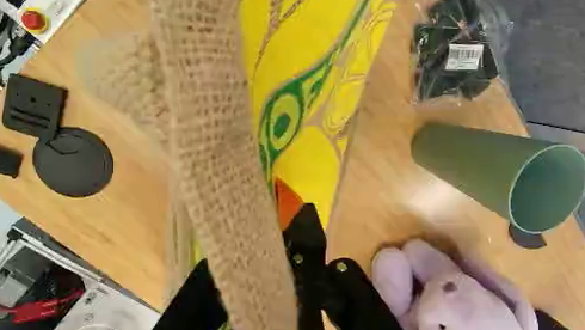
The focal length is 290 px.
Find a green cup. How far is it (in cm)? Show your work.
Location: (531, 182)
Opposite edges: (491, 210), (505, 134)
Size in the image = √((505 − 491)² + (210 − 134)²) = 77 px
True size ≈ 7.9 cm
Distance = focal length × true size ÷ size in the image = 290 × 7.9 ÷ 77 = 29.8 cm
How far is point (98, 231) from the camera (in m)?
0.395
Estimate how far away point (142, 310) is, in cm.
59.0
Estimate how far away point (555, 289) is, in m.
0.542
